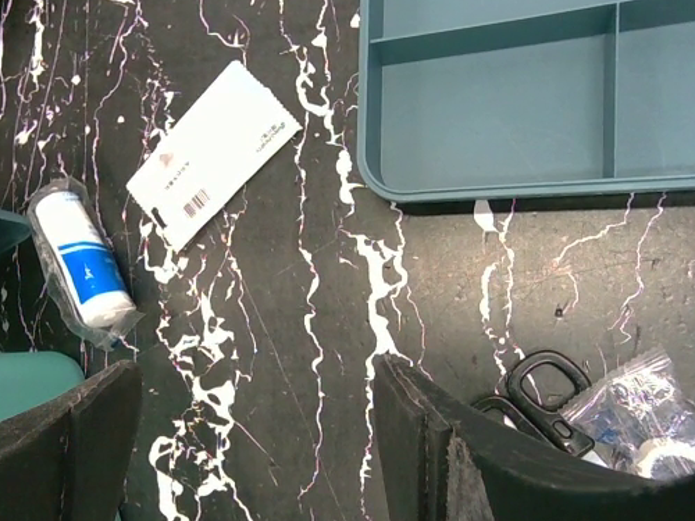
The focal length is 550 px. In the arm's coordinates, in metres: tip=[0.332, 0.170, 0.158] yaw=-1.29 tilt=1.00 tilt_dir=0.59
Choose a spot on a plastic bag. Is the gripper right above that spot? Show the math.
Plastic bag: pixel (638, 414)
Going straight down, the gripper lands at: (378, 355)
Offset right in the picture ≈ 0.111 m
Offset up in the picture ≈ -0.022 m
Picture right, in the arm's axes = (cos(yaw), sin(yaw)) = (cos(-1.29), sin(-1.29)) = (0.277, -0.961)
Picture up, in the arm's axes = (-sin(yaw), cos(yaw)) = (0.961, 0.277)
Move = offset right * picture right + offset up * picture up = 0.111 * (0.277, -0.961) + (-0.022) * (0.961, 0.277) = (0.010, -0.113) m
New position = tip + move = (0.332, 0.170) + (0.010, -0.113) = (0.342, 0.057) m
Length of the move = sqrt(0.010^2 + (-0.113)^2) = 0.113 m
Lined up (within 0.02 m)? 0.113 >= 0.02, so no
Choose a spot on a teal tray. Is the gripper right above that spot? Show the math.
Teal tray: pixel (524, 82)
Going straight down, the gripper lands at: (378, 355)
Offset right in the picture ≈ 0.072 m
Offset up in the picture ≈ 0.129 m
Picture right, in the arm's axes = (cos(yaw), sin(yaw)) = (cos(-1.29), sin(-1.29)) = (0.277, -0.961)
Picture up, in the arm's axes = (-sin(yaw), cos(yaw)) = (0.961, 0.277)
Move = offset right * picture right + offset up * picture up = 0.072 * (0.277, -0.961) + 0.129 * (0.961, 0.277) = (0.144, -0.033) m
New position = tip + move = (0.332, 0.170) + (0.144, -0.033) = (0.476, 0.137) m
Length of the move = sqrt(0.144^2 + (-0.033)^2) = 0.148 m
Lined up (within 0.02 m)? 0.148 >= 0.02, so no
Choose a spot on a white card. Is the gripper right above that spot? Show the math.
White card: pixel (236, 124)
Going straight down, the gripper lands at: (378, 355)
Offset right in the picture ≈ -0.078 m
Offset up in the picture ≈ 0.130 m
Picture right, in the arm's axes = (cos(yaw), sin(yaw)) = (cos(-1.29), sin(-1.29)) = (0.277, -0.961)
Picture up, in the arm's axes = (-sin(yaw), cos(yaw)) = (0.961, 0.277)
Move = offset right * picture right + offset up * picture up = -0.078 * (0.277, -0.961) + 0.130 * (0.961, 0.277) = (0.103, 0.111) m
New position = tip + move = (0.332, 0.170) + (0.103, 0.111) = (0.435, 0.281) m
Length of the move = sqrt(0.103^2 + 0.111^2) = 0.151 m
Lined up (within 0.02 m)? 0.151 >= 0.02, so no
